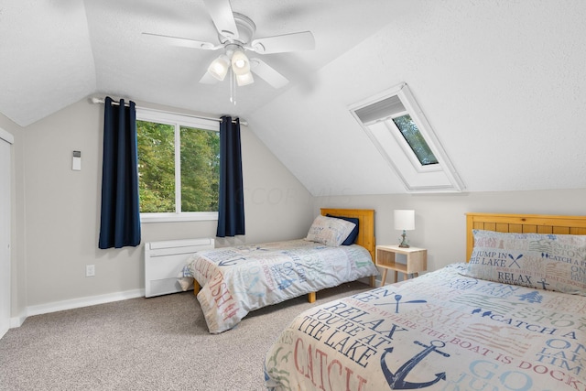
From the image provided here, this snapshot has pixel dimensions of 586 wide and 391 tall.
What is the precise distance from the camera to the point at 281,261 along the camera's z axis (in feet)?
9.23

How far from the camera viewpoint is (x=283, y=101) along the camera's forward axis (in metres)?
3.22

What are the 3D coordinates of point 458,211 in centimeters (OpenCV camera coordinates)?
(166, 17, 275)

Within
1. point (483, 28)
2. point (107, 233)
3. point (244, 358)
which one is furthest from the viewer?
point (107, 233)

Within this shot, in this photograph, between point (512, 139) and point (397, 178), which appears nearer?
point (512, 139)

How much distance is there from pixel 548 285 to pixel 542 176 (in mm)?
882

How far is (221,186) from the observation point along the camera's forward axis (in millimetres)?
3701

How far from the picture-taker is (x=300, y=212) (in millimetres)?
4543

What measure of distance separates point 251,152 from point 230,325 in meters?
2.44

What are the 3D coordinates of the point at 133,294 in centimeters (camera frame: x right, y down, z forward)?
(-188, 116, 322)

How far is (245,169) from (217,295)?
203 cm

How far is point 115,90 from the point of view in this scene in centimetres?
300

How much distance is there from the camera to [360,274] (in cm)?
330

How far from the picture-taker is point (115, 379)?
1739mm

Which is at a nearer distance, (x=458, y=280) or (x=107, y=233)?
(x=458, y=280)

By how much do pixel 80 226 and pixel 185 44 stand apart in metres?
2.38

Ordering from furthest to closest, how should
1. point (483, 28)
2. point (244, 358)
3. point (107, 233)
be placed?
point (107, 233) > point (244, 358) > point (483, 28)

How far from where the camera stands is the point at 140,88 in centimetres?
296

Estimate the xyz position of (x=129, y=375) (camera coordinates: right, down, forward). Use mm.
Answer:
(-1061, 1171, 1775)

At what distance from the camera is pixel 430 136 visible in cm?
244

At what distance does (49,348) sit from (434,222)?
3.60 meters

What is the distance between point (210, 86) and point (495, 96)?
256 centimetres

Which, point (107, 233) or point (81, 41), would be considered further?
point (107, 233)
